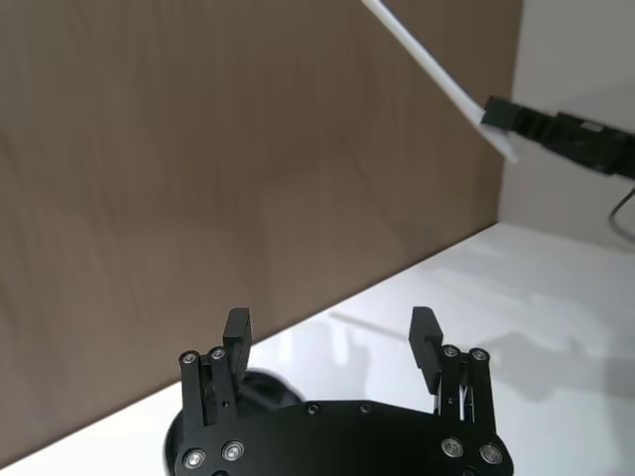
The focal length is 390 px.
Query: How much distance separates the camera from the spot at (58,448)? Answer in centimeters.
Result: About 34.6 centimeters
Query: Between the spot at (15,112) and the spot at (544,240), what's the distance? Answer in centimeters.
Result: About 77.5 centimeters
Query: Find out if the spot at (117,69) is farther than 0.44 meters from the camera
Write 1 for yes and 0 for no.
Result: 0
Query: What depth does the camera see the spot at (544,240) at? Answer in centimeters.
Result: About 71.5 centimeters
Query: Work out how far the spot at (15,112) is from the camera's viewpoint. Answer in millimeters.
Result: About 273 millimeters
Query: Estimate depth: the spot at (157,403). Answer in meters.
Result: About 0.393 meters
